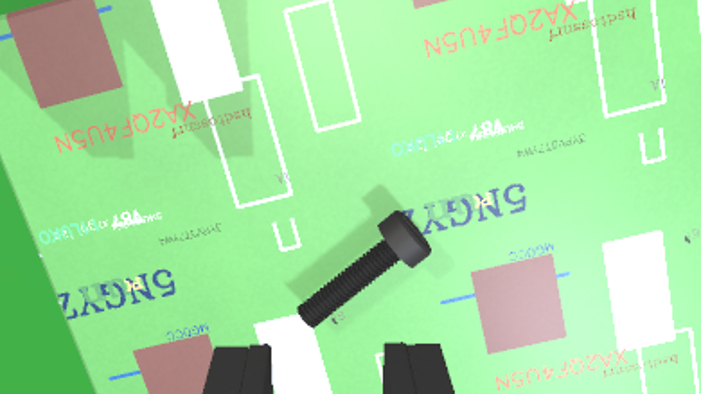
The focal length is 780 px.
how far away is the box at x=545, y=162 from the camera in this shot Roughly 13.5 centimeters from the viewpoint.
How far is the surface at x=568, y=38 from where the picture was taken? 12.9 centimeters, roughly.
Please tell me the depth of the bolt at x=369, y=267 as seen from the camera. It's roughly 13.3 centimeters from the lens.
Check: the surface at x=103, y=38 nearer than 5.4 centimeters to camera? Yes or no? no
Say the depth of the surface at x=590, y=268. The camera is 14.1 centimeters from the surface at x=590, y=268.
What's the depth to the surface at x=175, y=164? 13.3 centimeters, roughly.
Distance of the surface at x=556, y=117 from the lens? 13.3 centimeters from the camera.
